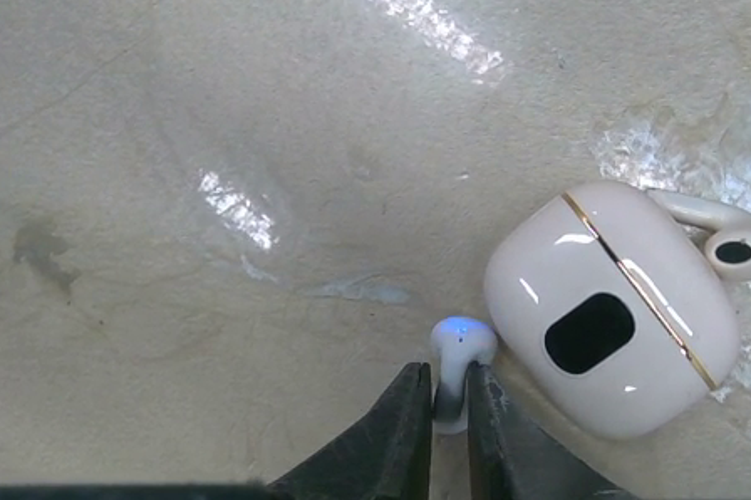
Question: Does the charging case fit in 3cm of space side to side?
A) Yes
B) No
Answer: B

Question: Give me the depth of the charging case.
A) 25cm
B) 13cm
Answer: B

